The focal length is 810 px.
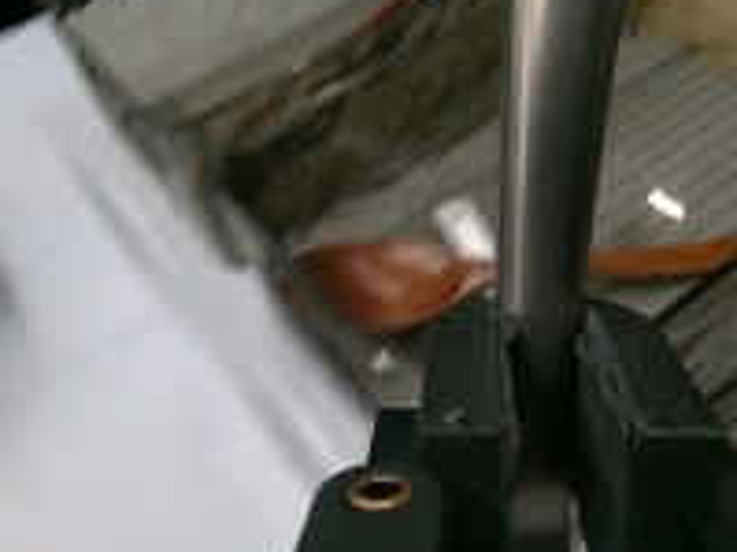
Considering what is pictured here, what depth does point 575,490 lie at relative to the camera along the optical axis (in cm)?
8.8

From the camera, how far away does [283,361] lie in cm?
31.3

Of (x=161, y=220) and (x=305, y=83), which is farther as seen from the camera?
(x=161, y=220)

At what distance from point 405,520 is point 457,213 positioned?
27.1cm

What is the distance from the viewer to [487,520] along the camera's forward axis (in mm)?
72

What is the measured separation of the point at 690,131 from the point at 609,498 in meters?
0.314

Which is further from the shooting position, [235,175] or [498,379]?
[235,175]

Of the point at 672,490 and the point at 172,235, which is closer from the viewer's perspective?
the point at 672,490

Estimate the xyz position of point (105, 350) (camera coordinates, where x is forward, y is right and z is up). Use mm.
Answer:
(340, -106, -30)

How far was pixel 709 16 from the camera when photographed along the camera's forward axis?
0.376 meters

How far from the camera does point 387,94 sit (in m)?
0.329

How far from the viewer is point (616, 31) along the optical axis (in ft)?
0.257

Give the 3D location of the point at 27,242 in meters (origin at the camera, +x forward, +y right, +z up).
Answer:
(0.399, -0.159, 0.015)

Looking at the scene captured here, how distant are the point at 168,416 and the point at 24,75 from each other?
294 millimetres

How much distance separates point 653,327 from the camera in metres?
0.089

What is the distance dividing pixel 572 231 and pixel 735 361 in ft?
0.621

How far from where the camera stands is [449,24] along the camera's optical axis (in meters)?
0.332

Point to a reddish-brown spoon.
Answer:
(401,279)
